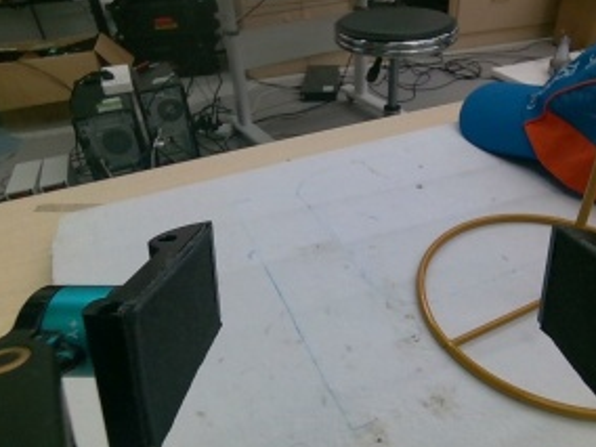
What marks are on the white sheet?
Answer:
It has faint blue lines and scattered dark smudges.
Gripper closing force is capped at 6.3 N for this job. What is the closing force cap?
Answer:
6.3 N
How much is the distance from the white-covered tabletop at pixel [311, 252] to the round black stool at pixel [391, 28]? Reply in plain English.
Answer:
It comes to 96.4 centimetres.
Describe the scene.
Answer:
A gripper with two black jaws reaches over a table covered with a white sheet. A golden ring-shaped stand and a blue and orange cap sit on the right side of the table. Behind it are a round stool, a cardboard box, black equipment and tangled cables on the floor.
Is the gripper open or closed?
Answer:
It is open.
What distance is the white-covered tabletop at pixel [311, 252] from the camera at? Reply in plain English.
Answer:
Around 30.9 centimetres.
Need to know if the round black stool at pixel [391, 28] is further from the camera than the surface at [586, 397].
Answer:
Yes.
